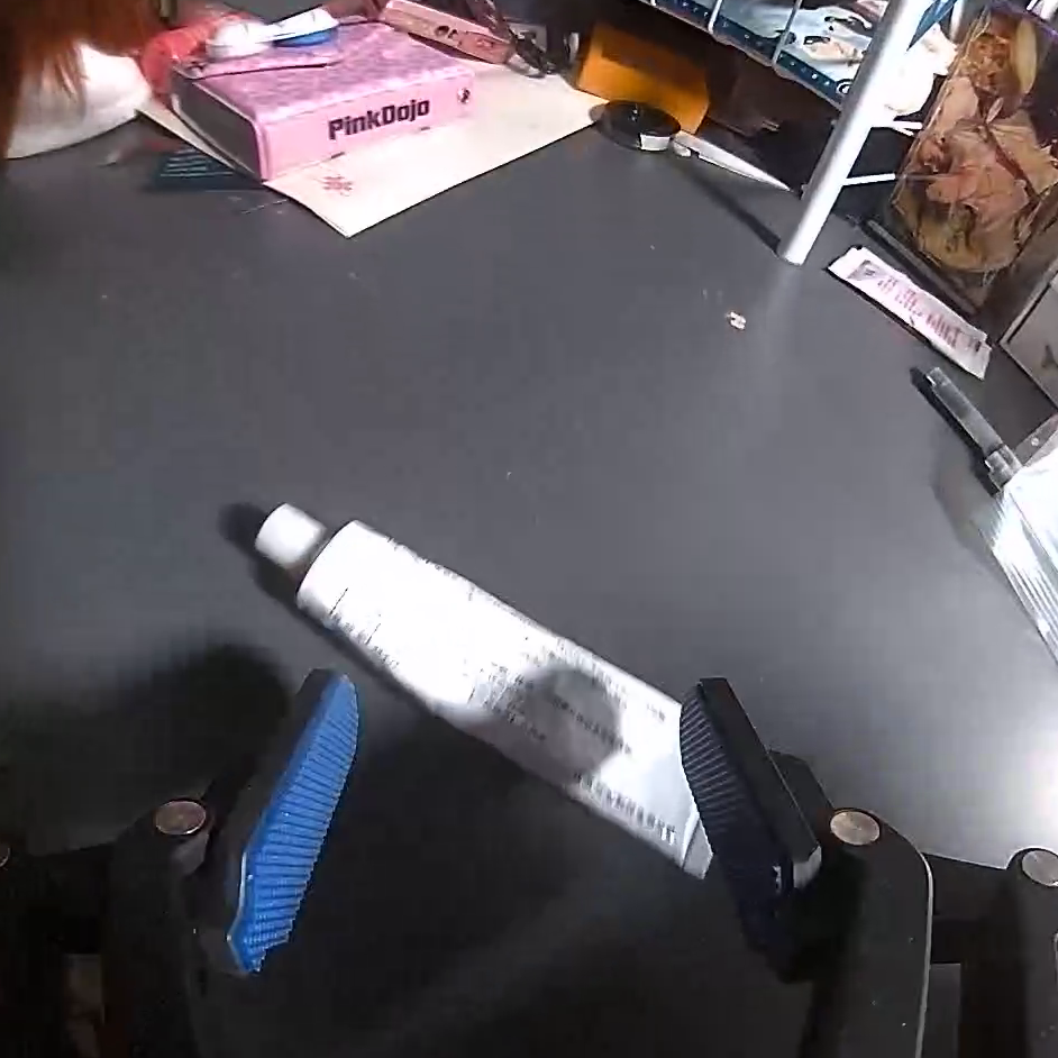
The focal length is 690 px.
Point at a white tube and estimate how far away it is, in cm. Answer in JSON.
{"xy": [508, 682], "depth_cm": 13.9}
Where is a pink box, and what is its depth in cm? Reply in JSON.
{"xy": [389, 84], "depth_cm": 24.6}
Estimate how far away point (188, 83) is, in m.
0.239
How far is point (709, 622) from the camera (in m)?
0.167
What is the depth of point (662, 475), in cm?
19.1
